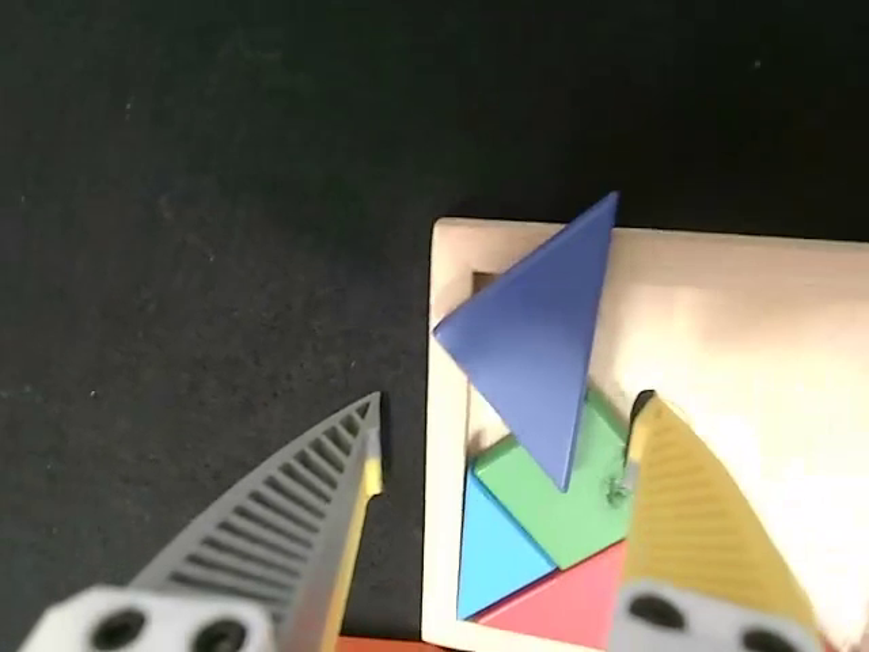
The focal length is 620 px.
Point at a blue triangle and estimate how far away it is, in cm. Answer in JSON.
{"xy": [520, 338], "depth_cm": 12.5}
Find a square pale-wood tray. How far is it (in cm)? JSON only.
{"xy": [747, 329], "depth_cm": 12.9}
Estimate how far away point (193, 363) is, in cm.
16.0
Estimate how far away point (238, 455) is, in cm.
16.6
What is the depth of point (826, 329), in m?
0.126
